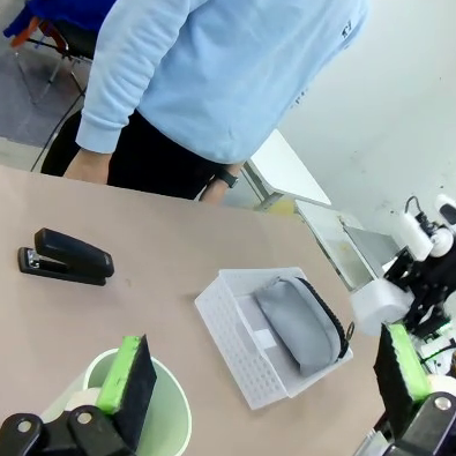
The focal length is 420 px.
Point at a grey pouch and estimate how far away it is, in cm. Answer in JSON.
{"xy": [297, 323], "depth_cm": 73.8}
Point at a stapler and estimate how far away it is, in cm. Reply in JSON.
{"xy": [66, 259], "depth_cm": 45.5}
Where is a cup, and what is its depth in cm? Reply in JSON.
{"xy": [162, 420], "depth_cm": 29.2}
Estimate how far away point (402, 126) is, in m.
3.286
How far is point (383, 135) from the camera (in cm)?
337.8
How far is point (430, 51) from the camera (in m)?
2.792
